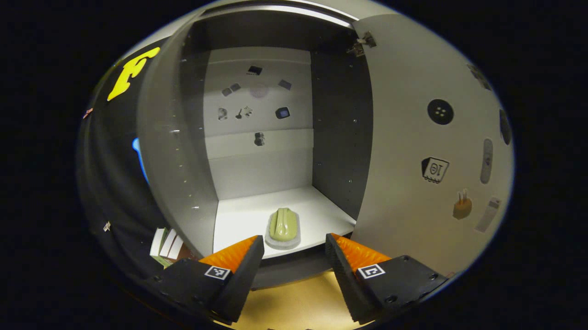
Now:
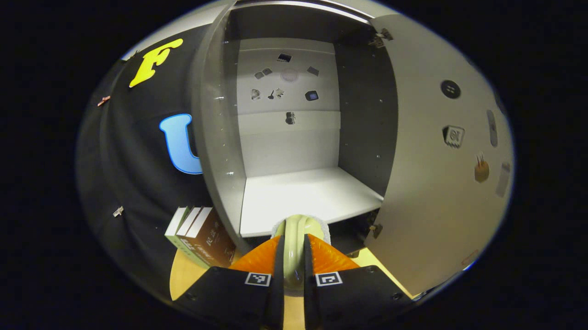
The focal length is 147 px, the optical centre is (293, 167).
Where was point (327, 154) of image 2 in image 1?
[300, 174]
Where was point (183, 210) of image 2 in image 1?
[162, 231]
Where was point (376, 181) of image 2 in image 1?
[349, 204]
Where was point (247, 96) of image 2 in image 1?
[214, 116]
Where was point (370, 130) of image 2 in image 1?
[342, 151]
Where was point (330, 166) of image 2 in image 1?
[303, 185]
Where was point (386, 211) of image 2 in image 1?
[358, 234]
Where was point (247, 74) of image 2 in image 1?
[214, 91]
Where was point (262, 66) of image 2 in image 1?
[231, 81]
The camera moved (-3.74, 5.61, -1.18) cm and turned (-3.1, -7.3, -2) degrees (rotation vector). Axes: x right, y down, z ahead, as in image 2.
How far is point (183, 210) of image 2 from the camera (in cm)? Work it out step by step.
In image 1: (162, 231)
Lens distortion: too large to triangulate
Estimated depth ≈ 38.6 cm
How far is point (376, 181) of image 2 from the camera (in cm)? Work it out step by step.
In image 1: (349, 204)
Lens distortion: too large to triangulate
Estimated depth ≈ 36.2 cm
